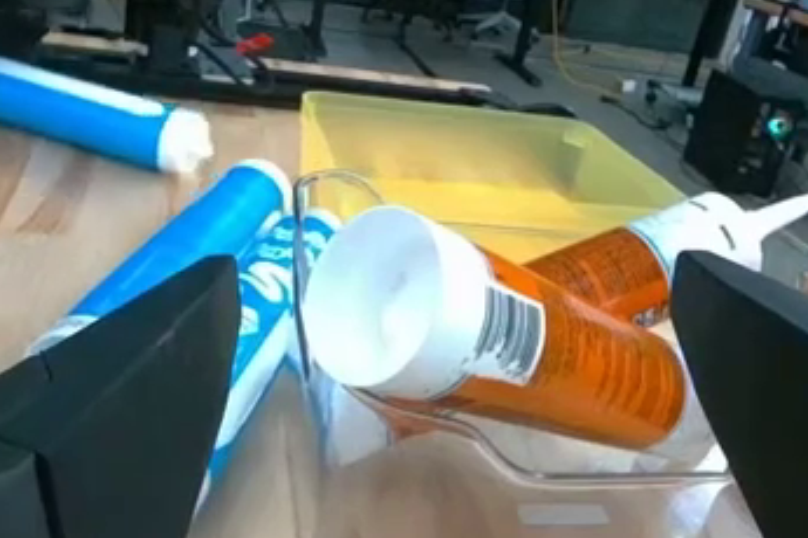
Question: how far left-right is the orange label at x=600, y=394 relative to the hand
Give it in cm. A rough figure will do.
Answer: Centering the tool tip on the orange label at x=600, y=394 calls for a sideways translation of 5 cm to the right.

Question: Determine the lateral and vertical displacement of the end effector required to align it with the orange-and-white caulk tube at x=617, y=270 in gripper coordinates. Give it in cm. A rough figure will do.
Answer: The alignment correction needed for the orange-and-white caulk tube at x=617, y=270 in the end effector's frame is 8 cm to the right and 10 cm down.

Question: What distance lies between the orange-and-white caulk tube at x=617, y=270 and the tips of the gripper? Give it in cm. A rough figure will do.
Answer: The distance separating the orange-and-white caulk tube at x=617, y=270 from the fingertips is 24 cm.

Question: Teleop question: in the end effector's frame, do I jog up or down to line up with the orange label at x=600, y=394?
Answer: In gripper coordinates, pointing straight at the orange label at x=600, y=394 requires the gripper to move down.

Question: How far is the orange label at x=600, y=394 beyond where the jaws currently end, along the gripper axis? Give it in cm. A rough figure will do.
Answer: Along the tool axis, the orange label at x=600, y=394 sits beyond the tool tip by 9 cm.

